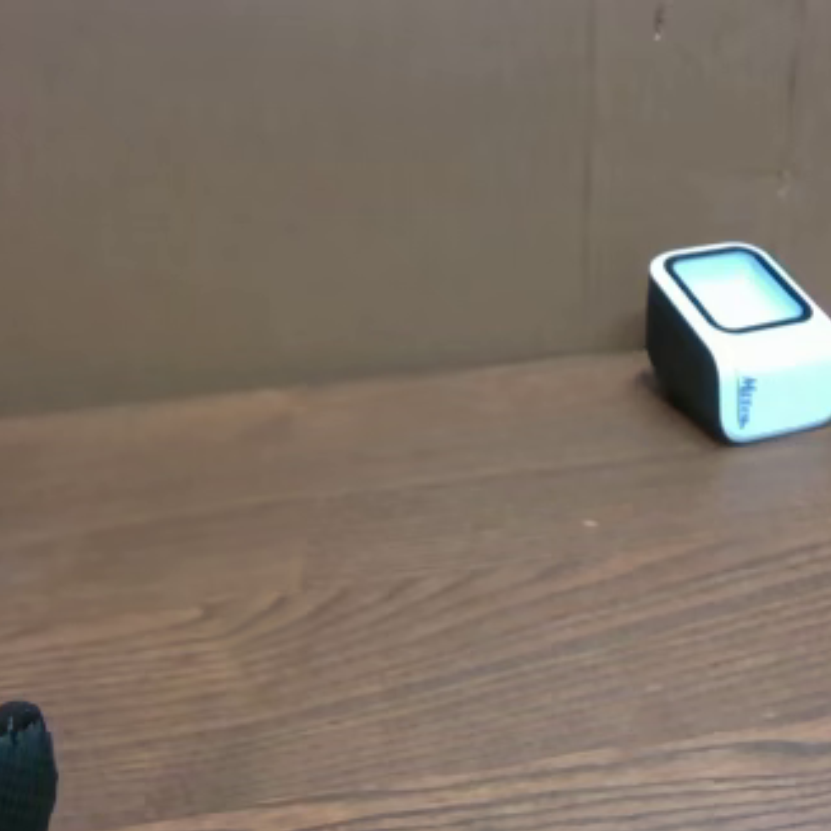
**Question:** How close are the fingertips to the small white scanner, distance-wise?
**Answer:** 43.5 cm.

